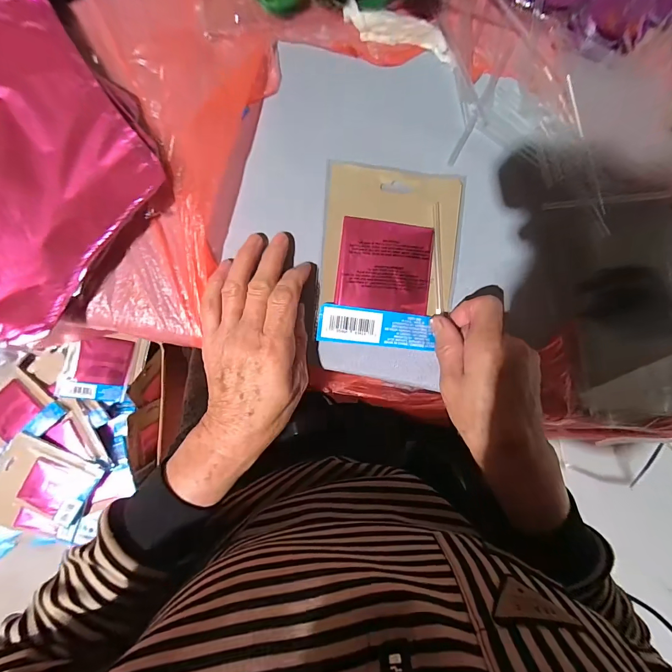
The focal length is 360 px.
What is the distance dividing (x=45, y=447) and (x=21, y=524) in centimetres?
15.4

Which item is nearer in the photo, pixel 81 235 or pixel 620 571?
pixel 81 235

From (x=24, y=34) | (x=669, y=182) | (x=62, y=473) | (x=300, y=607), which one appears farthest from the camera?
(x=62, y=473)

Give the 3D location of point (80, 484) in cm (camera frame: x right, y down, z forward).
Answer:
(-43.7, 25.4, 61.0)

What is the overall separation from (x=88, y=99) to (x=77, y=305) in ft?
0.499

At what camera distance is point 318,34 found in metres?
0.288

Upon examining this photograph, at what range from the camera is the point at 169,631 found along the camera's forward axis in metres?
0.173

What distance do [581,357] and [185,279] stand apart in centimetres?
36.0

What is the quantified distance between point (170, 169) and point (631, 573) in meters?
0.885

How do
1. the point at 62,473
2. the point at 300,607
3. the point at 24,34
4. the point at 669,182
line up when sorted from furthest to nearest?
the point at 62,473 > the point at 669,182 > the point at 24,34 > the point at 300,607

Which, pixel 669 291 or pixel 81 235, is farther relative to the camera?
pixel 669 291

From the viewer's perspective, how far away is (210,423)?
277 mm

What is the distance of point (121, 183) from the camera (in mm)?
266

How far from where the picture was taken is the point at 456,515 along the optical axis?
0.994ft

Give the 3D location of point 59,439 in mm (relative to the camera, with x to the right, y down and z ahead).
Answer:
(-500, 187, 645)

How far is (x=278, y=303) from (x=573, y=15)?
34.9 centimetres

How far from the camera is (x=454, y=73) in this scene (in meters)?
0.307

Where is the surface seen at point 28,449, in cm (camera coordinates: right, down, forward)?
(-52.2, 19.2, 60.5)

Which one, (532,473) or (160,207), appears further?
(160,207)

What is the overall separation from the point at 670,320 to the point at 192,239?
44.1 centimetres

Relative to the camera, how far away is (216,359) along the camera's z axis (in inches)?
10.74

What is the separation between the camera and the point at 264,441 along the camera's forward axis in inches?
10.85

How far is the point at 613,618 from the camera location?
0.878 ft
